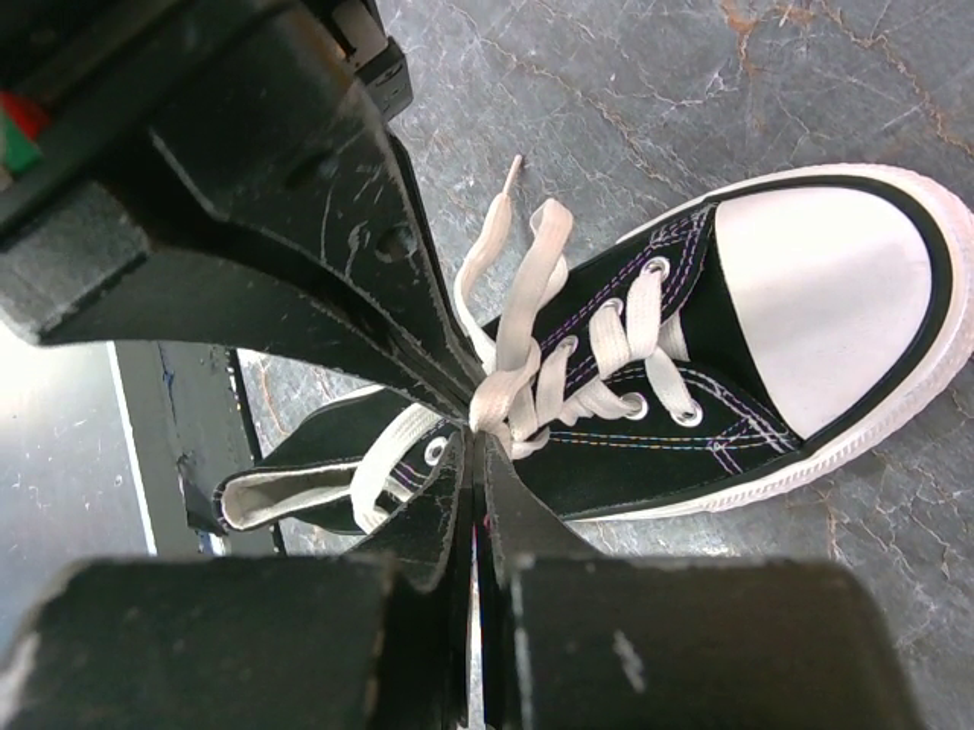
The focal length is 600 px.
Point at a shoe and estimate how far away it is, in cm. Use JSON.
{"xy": [755, 335], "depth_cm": 15.5}
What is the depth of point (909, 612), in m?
0.169
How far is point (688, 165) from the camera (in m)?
0.206
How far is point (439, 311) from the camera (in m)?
0.127
